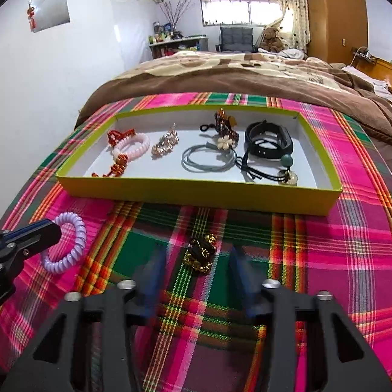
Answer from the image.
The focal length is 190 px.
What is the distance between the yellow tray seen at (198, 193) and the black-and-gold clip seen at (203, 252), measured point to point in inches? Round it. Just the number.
2
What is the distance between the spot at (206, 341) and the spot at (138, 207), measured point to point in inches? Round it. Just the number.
5
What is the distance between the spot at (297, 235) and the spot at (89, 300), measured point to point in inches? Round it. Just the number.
6
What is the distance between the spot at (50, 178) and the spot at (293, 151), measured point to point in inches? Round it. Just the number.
14
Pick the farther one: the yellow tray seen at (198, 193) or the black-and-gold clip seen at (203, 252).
yellow tray
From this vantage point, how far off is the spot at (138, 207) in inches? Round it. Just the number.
7
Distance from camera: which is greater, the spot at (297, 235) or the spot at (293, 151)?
spot at (293, 151)
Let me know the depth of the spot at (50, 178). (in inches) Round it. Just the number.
9
